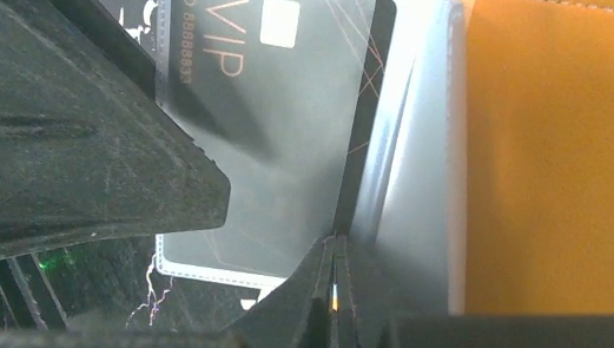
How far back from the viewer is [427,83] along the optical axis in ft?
0.365

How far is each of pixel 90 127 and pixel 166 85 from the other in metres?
0.036

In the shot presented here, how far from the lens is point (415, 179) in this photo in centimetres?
11.8

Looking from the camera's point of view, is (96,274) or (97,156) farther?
(96,274)

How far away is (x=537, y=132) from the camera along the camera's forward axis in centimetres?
9.1

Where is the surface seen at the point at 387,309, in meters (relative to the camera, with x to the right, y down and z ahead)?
(0.014, 0.023, 0.087)

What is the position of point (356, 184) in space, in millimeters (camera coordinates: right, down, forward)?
(14, 3, 137)

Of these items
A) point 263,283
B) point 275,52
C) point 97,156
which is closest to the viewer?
point 97,156

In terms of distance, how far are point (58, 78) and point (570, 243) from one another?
9.7cm

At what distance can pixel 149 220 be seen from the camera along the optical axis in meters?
0.114

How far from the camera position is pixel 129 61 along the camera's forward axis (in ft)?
0.433

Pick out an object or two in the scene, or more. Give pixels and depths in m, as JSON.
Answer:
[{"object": "black VIP card", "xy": [278, 118], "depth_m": 0.137}]

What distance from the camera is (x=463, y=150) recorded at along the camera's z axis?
10.7cm

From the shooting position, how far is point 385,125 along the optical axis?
0.126 metres

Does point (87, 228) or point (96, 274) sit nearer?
point (87, 228)

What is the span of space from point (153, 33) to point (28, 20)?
4.62 inches

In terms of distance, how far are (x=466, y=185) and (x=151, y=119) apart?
6.7 cm

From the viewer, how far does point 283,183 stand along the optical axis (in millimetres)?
144
